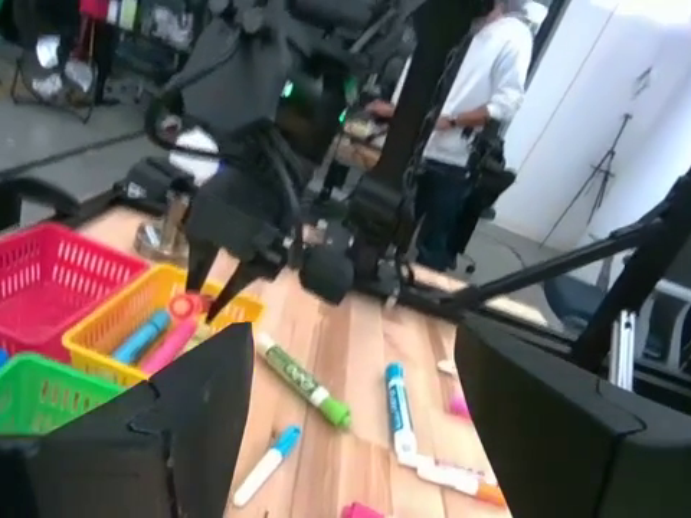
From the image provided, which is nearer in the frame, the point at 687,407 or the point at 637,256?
the point at 637,256

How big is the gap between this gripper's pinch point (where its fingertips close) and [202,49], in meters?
0.223

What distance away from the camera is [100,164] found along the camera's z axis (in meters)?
3.122

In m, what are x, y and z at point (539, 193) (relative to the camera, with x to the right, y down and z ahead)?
(1.795, -0.609, 4.450)

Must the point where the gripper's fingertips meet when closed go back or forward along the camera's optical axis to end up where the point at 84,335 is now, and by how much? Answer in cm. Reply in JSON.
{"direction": "forward", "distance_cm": 21.6}

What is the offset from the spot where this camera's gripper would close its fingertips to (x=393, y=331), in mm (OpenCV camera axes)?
(58, 74, 500)

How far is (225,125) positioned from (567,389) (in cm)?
23.1

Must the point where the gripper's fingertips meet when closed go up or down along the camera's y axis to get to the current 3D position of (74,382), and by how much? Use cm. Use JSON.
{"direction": "down", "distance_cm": 5.8}

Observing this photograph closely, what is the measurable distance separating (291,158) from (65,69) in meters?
4.406

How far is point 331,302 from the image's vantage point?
0.353m

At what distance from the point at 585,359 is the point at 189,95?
0.673 m

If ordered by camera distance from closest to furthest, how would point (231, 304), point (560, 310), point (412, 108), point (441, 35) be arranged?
point (231, 304) < point (441, 35) < point (412, 108) < point (560, 310)

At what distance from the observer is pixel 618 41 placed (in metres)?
3.842

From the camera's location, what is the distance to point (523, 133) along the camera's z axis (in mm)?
4242

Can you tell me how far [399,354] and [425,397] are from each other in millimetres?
73

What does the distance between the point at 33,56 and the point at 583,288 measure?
14.265 feet

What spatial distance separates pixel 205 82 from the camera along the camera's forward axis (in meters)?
0.258

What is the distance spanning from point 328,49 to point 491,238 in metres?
4.532

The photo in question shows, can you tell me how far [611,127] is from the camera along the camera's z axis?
160.27 inches

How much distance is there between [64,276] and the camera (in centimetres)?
43.7

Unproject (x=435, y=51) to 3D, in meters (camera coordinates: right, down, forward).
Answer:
(0.099, -0.230, 0.523)

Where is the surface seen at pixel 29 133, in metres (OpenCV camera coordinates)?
(-2.254, -0.899, 3.170)

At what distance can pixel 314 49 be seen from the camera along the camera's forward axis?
0.285 metres

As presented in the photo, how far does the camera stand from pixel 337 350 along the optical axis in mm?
525

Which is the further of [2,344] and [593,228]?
[593,228]

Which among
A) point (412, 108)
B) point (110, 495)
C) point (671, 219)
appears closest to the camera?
point (110, 495)

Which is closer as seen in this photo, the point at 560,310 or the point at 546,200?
the point at 560,310
